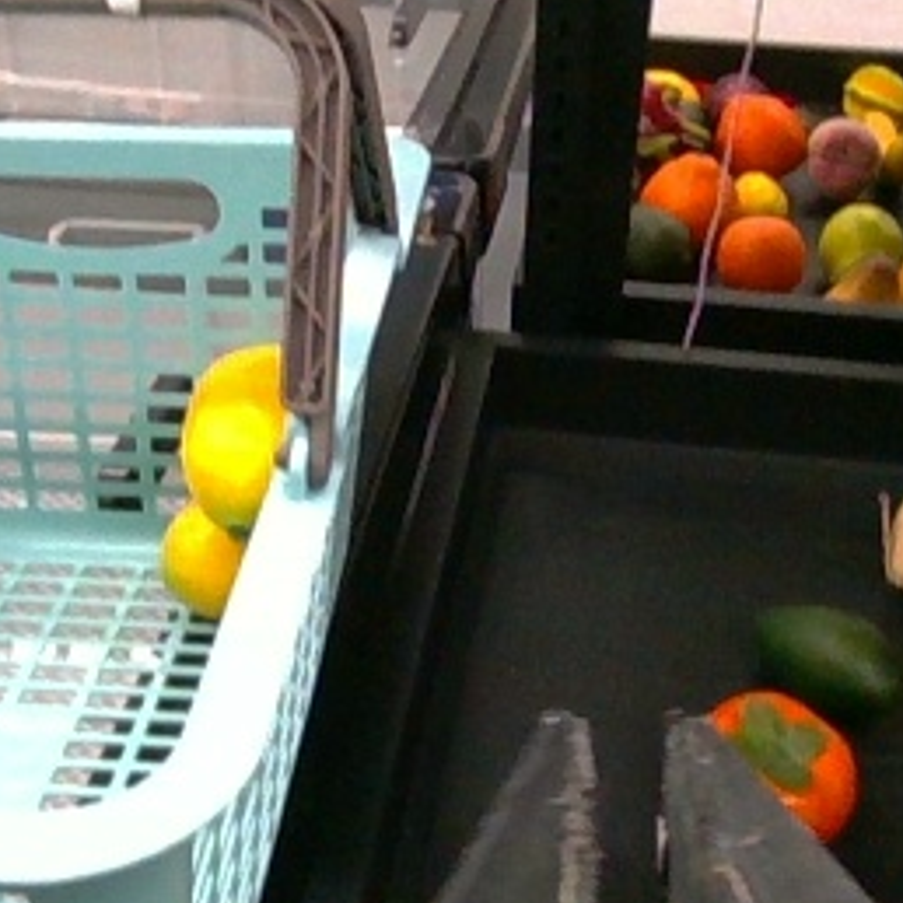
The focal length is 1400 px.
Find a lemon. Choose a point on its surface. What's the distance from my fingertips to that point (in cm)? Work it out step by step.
Where the fingertips would meet: at (614, 759), depth ≈ 10.2 cm
Lemon: at (232, 435), depth ≈ 50.7 cm
Forward = object depth - fingertip depth = 50.7 - 10.2 = 40.5 cm
Right of the fingertips ≈ -10.3 cm
Down from the fingertips ≈ -3.2 cm
Straight-line distance = √(forward² + right² + down²) = √(40.5² + (-10.3)² + (-3.2)²) = 41.9 cm
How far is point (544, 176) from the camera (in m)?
0.960
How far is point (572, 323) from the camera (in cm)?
101.2
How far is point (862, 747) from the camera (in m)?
0.753
